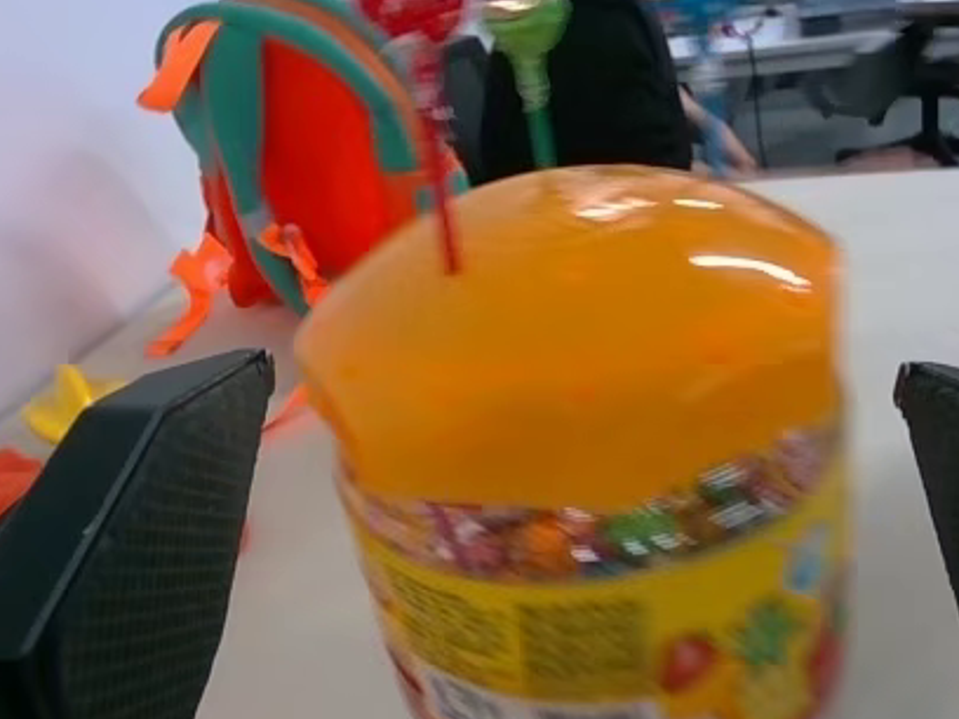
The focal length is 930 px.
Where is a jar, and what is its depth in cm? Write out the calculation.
Pixel: (656, 619)
Edge pixels: (358, 543), (846, 519)
Apparent size = √((846 - 358)² + (543 - 519)²) = 489 px
Physical size ≈ 11.2 cm
Distance = focal length · physical size / apparent size = 930 · 11.2 / 489 = 21.3 cm
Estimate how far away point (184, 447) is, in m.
0.077
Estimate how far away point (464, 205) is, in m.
0.231
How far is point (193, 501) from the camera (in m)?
0.079
